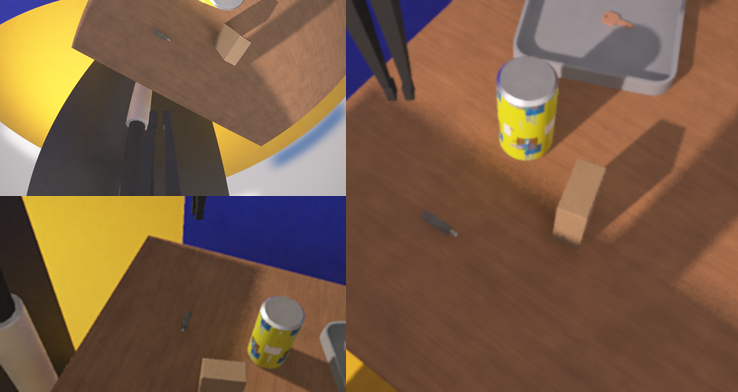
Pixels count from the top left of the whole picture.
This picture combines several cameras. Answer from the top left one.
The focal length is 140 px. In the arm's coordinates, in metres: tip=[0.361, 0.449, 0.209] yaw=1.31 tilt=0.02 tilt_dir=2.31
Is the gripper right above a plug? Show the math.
Plug: pixel (161, 35)
Going straight down, the gripper lands at: (163, 35)
Offset right in the picture: about -0.004 m
Offset up in the picture: about 0.001 m
Picture right, in the arm's axes = (cos(yaw), sin(yaw)) = (cos(1.31), sin(1.31)) = (0.258, 0.966)
Picture up, in the arm's axes = (-sin(yaw), cos(yaw)) = (-0.966, 0.258)
Move = offset right * picture right + offset up * picture up = -0.004 * (0.258, 0.966) + 0.001 * (-0.966, 0.258) = (-0.002, -0.004) m
New position = tip + move = (0.361, 0.449) + (-0.002, -0.004) = (0.359, 0.445) m
Length of the move = sqrt((-0.002)^2 + (-0.004)^2) = 0.004 m
Lined up (within 0.02 m)? 0.004 < 0.02, so yes
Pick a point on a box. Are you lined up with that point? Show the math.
Box: pixel (230, 44)
Going straight down, the gripper lands at: (163, 35)
Offset right in the picture: about 0.138 m
Offset up in the picture: about 0.007 m (measured parallel to the ground, though from here the point appears below the landing spot)
Picture right, in the arm's axes = (cos(yaw), sin(yaw)) = (cos(1.31), sin(1.31)) = (0.258, 0.966)
Picture up, in the arm's axes = (-sin(yaw), cos(yaw)) = (-0.966, 0.258)
Move = offset right * picture right + offset up * picture up = 0.138 * (0.258, 0.966) + 0.007 * (-0.966, 0.258) = (0.029, 0.135) m
New position = tip + move = (0.361, 0.449) + (0.029, 0.135) = (0.390, 0.584) m
Length of the move = sqrt(0.029^2 + 0.135^2) = 0.138 m
Lined up (within 0.02 m)? 0.138 >= 0.02, so no
